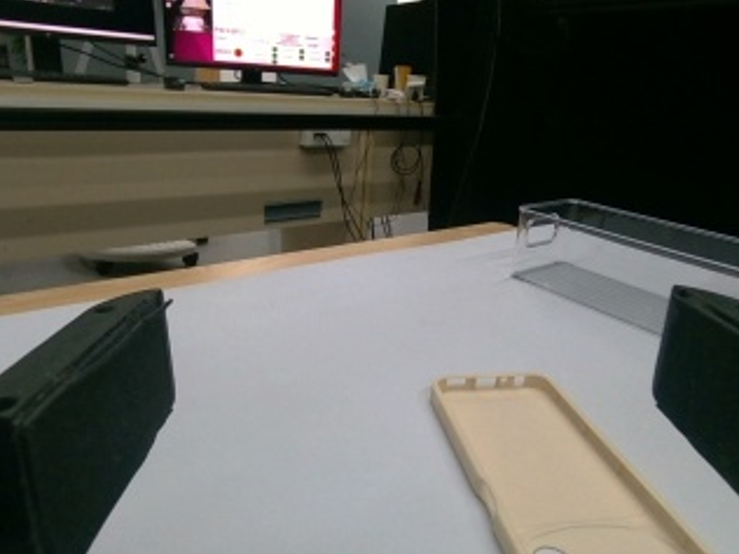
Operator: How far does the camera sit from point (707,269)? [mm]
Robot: 388 mm
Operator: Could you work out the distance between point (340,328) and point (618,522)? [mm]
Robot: 223 mm
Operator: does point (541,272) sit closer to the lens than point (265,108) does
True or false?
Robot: True
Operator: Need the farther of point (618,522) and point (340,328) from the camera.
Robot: Point (340,328)
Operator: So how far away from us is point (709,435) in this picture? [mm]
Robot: 81 mm
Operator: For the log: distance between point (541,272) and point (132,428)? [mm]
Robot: 479 mm
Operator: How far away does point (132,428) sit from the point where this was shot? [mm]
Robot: 77 mm
